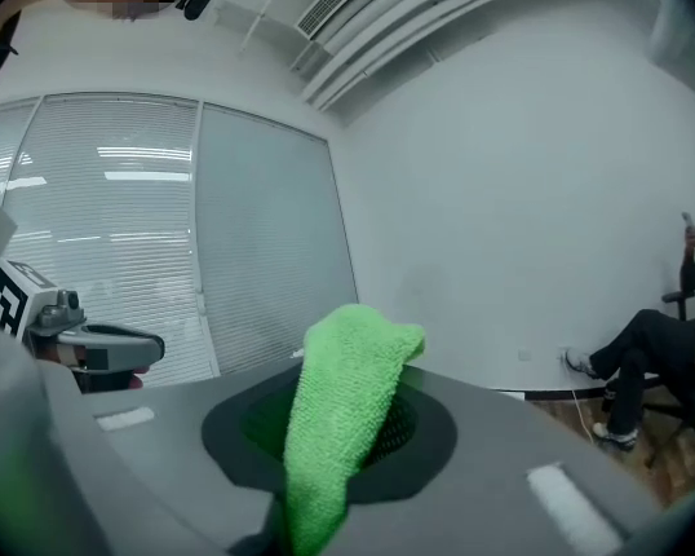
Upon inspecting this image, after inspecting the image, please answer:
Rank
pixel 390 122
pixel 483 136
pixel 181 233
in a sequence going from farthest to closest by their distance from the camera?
1. pixel 390 122
2. pixel 483 136
3. pixel 181 233

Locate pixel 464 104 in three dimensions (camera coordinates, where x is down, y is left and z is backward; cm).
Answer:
(-118.3, -83.6, -94.6)

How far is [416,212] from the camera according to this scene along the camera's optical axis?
4.390ft

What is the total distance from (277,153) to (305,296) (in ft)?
3.338

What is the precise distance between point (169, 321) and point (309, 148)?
152.7 cm

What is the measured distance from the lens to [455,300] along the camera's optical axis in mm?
1240

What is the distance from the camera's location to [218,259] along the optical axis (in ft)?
2.853

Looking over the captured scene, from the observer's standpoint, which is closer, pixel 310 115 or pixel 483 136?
pixel 483 136

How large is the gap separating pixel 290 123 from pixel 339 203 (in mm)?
768

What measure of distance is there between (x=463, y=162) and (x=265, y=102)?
1520 mm

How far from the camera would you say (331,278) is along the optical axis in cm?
140.1

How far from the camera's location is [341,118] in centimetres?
168.2

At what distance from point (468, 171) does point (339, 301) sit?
126.7cm

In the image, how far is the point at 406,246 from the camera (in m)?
1.426

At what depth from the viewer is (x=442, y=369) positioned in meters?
1.328

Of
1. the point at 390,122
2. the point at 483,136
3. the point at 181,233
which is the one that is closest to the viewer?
the point at 181,233

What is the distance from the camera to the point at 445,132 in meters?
1.090

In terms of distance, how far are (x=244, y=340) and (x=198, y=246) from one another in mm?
531

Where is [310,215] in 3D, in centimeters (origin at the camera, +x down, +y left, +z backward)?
(-44.6, 26.2, -132.8)

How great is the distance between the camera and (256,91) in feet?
3.391

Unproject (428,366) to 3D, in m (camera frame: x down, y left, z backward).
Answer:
(0.684, -0.619, -1.397)

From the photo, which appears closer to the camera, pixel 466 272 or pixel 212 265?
pixel 212 265

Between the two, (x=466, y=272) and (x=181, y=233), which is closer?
(x=181, y=233)
